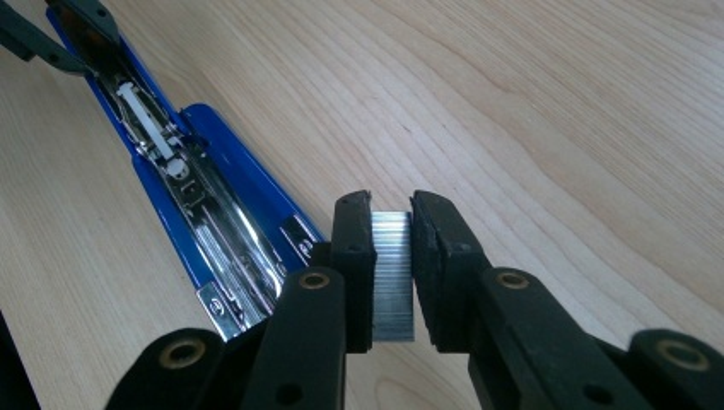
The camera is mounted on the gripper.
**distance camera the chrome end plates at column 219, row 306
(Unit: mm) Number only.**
150

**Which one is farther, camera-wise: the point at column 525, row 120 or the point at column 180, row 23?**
point at column 180, row 23

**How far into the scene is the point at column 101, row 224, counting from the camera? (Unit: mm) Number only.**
188

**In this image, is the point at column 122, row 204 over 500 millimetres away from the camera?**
No

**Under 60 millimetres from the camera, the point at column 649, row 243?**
No

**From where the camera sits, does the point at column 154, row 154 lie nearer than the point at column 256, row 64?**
Yes

